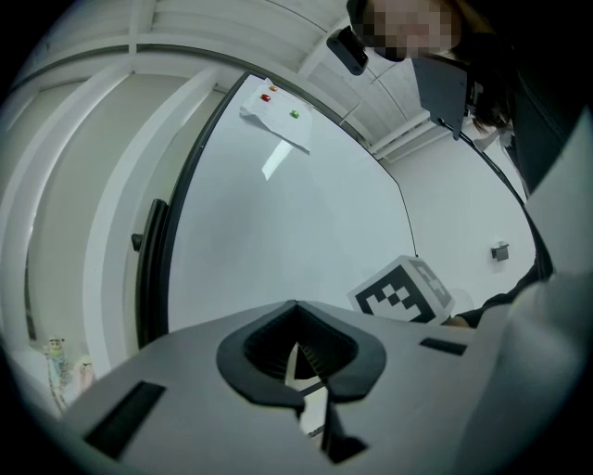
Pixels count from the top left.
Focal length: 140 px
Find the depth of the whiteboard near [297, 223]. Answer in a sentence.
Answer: The camera is 0.267 m from the whiteboard near [297, 223].
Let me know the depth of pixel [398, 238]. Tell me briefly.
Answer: Estimated at 0.616 m.
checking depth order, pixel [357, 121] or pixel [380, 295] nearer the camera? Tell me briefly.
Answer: Pixel [380, 295], by the look of it.
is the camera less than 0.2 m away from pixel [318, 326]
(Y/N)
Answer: Y
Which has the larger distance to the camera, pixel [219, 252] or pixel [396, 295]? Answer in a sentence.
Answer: That's pixel [219, 252].
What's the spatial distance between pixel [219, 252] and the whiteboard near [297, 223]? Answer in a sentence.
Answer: My estimate is 0.149 m.
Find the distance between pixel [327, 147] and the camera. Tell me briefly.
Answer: 0.413 m or so.
